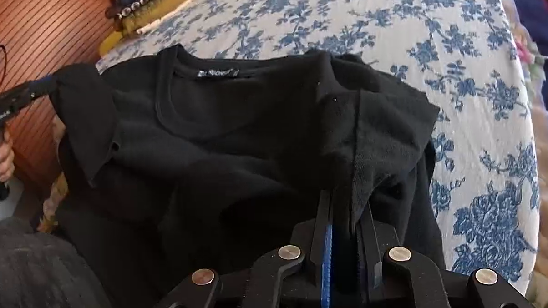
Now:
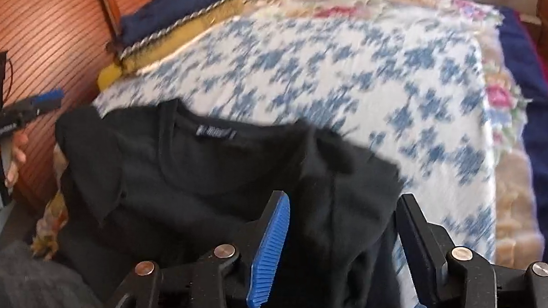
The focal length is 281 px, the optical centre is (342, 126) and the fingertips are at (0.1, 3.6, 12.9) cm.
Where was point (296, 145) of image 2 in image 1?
[308, 71]
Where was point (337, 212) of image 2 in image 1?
[362, 126]
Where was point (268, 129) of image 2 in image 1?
[275, 62]
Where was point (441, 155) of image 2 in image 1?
[472, 89]
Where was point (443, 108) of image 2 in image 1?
[468, 43]
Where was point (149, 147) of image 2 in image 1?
[147, 99]
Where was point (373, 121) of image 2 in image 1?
[394, 55]
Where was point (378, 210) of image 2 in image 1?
[412, 132]
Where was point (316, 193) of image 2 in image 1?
[337, 109]
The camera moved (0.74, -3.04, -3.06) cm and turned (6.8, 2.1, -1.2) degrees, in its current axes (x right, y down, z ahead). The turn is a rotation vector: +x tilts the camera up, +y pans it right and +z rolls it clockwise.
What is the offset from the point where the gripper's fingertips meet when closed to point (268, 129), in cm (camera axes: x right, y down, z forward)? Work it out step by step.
Same point in image 1: (275, 62)
Lens distortion: small
Corrected for the turn = (275, 62) rotated by (-6.8, -2.1, 1.2) degrees = (266, 94)
Parallax in y = 94 − 129 = -35 px
Pixels from centre = 94 − 126 = -32 px
Depth = (focal length × move down − pixels from centre × move ahead) ÷ parallax = (281 × (-3.04) − (-32) × (-3.06)) ÷ (-35) = (-854.24 − 97.92) ÷ (-35) = -952.16 ÷ (-35) = 27.2 cm
Right of the camera = (x − centre x) × depth ÷ focal length = (268 − 342) × 27.2 ÷ 281 = -7.2 cm
Down from the camera = (y − centre y) × depth ÷ focal length = (129 − 126) × 27.2 ÷ 281 = 0.3 cm
Offset = (right, down, depth) − fingertips = (-7.2, 0.3, 27.2) − (0.1, 3.6, 12.9) = (-7.3, -3.3, 14.3) cm
Between the fingers? no
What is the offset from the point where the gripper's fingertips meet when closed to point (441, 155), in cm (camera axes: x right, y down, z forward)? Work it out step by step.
Same point in image 1: (472, 89)
Lens distortion: too large to triangulate
Depth ≈ 24.9 cm
Right of the camera ≈ 9.3 cm
Down from the camera ≈ 2.7 cm
Offset = (right, down, depth) − fingertips = (9.3, 2.7, 24.9) − (0.1, 3.6, 12.9) = (9.2, -0.9, 12.0) cm
Between the fingers? no
